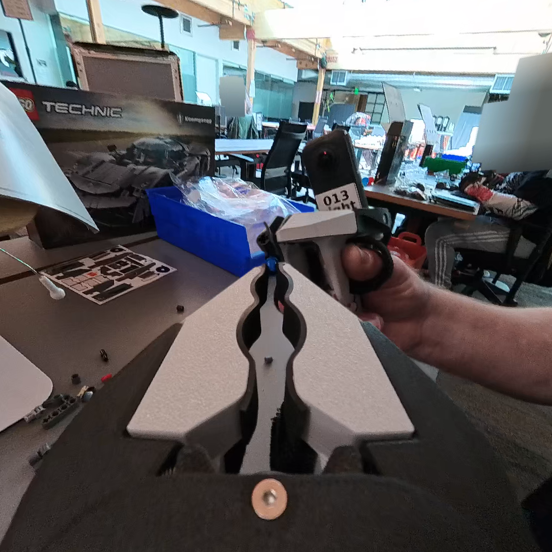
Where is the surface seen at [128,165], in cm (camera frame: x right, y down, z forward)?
(-29.1, -21.6, 59.2)

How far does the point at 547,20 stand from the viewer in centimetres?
443.9

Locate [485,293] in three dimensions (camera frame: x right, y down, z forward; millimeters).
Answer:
(1368, 120, 1921)

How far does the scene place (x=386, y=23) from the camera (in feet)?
16.947

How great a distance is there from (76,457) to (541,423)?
1.773 metres

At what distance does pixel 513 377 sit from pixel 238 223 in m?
0.421

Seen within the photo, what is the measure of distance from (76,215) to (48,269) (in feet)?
0.852

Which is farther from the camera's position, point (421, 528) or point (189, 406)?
point (189, 406)

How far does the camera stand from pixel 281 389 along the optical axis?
0.313 metres

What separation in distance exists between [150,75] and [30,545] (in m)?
1.001

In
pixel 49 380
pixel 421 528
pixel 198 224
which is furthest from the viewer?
pixel 198 224

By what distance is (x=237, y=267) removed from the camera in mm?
519

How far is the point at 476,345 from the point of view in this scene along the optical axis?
10.56 inches

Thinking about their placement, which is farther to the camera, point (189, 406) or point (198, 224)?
point (198, 224)

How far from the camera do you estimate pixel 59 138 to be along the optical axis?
0.503m

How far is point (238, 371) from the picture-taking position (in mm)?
76

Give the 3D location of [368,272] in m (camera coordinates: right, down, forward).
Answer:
(0.062, -0.002, 0.197)

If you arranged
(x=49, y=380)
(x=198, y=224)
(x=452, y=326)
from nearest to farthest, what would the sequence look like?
(x=452, y=326)
(x=49, y=380)
(x=198, y=224)

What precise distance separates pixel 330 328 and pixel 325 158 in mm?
220

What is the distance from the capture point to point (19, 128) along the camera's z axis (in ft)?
1.005

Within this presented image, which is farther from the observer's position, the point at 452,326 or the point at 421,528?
the point at 452,326

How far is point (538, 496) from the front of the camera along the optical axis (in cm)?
27.2

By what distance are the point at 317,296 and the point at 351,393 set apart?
43 mm
